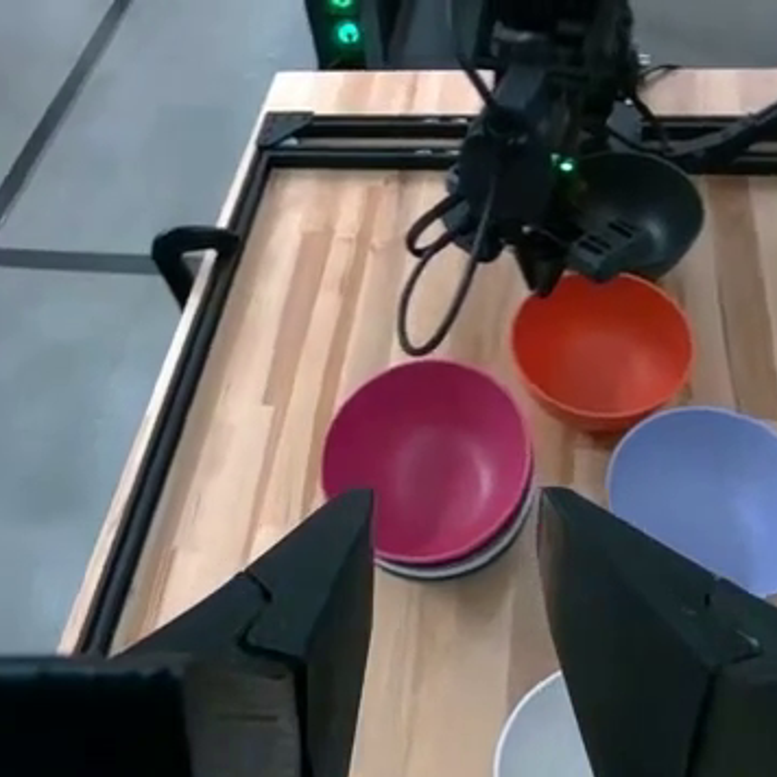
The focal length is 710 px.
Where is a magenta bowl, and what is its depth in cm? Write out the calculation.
Location: (426, 444)
Edge pixels: (367, 384), (494, 534)
Size in the image = sqrt((494 - 367)^2 + (534 - 384)^2) = 197 px
True size ≈ 14.4 cm
Distance from the camera = focal length * true size / size in the image = 710 * 14.4 / 197 = 51.9 cm
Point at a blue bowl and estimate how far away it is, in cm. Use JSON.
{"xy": [712, 481], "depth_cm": 56.0}
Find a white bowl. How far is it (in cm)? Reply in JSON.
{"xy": [542, 710], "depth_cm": 50.6}
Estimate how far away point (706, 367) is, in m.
0.65
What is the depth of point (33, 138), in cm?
247.1
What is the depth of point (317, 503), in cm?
62.4
